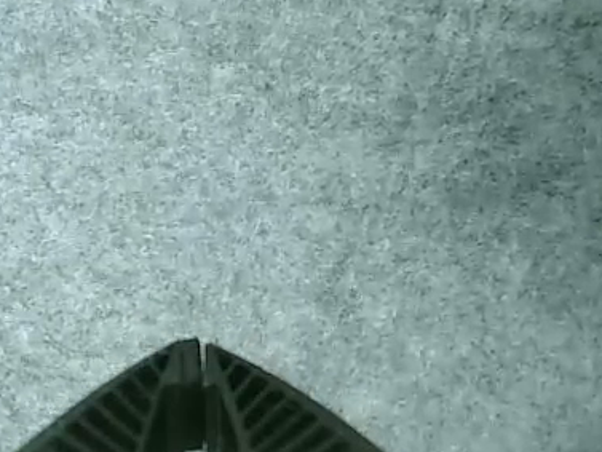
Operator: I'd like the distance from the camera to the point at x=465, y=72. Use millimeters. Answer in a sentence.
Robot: The point at x=465, y=72 sits about 230 millimeters away.
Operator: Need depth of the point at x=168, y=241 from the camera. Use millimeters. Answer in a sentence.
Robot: It's about 244 millimeters away.
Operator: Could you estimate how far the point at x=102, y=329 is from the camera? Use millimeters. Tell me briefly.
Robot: Depth: 250 millimeters.
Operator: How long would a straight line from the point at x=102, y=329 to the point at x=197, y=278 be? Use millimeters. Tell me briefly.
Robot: approx 39 millimeters
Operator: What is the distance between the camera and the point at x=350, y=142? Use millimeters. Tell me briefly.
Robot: Roughly 235 millimeters.
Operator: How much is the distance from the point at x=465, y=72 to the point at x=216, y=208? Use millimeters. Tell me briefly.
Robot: Best guess: 90 millimeters.
